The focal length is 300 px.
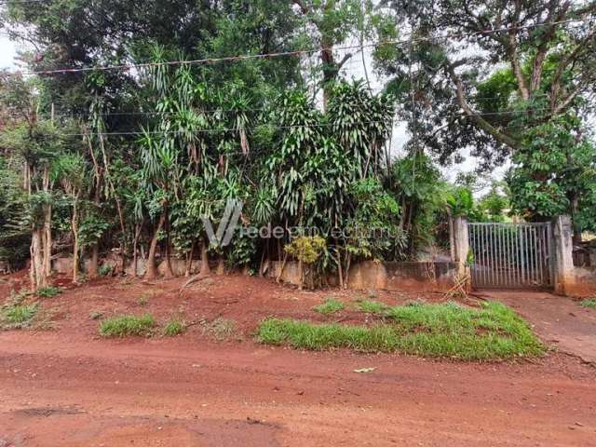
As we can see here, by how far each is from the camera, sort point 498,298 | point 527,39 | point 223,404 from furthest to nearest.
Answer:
1. point 527,39
2. point 498,298
3. point 223,404

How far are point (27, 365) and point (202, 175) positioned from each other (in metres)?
5.06

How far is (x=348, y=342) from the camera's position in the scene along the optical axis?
4.52m

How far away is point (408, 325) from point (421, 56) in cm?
803

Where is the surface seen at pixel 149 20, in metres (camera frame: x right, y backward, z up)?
(-4.09, -8.34, 5.60)

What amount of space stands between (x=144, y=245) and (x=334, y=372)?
22.8 feet

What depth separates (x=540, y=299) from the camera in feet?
22.1

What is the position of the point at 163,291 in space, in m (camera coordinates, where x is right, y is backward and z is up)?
(-3.14, -7.06, -1.57)

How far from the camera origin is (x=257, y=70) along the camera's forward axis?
7887mm

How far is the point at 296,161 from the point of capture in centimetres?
696

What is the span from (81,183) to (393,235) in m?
7.90

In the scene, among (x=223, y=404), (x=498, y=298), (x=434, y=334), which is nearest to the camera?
(x=223, y=404)

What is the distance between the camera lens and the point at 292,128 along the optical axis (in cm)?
700

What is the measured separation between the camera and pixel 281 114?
7246 millimetres

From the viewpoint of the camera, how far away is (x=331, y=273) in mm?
7359

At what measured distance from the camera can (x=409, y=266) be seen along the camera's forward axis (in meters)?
7.09

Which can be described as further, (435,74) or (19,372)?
(435,74)

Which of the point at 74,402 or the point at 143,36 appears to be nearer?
the point at 74,402

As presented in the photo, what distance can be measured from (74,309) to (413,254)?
7.61m

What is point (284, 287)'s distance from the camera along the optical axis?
726cm

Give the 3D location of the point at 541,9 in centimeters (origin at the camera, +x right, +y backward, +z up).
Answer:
(652, -810, 572)

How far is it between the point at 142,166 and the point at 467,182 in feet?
38.1

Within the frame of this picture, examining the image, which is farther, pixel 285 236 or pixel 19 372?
pixel 285 236
